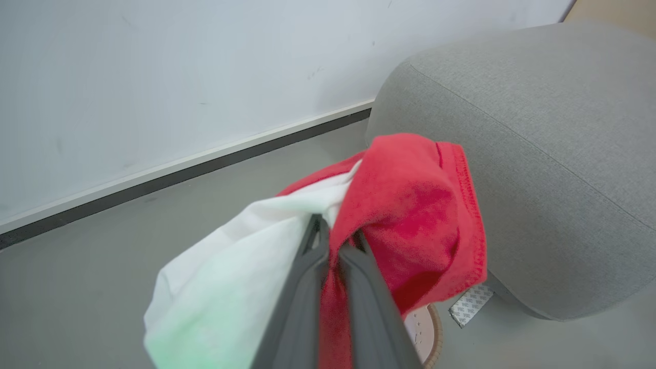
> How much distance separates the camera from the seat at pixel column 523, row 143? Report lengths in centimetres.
37.3 centimetres.
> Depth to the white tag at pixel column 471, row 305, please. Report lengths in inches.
21.1 inches.
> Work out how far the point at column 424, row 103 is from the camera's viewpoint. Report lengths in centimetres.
47.1 centimetres.
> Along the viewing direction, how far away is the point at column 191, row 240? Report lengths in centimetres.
57.9 centimetres.
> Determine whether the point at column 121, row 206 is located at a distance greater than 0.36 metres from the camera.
Yes.
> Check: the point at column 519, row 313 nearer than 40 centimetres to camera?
No.
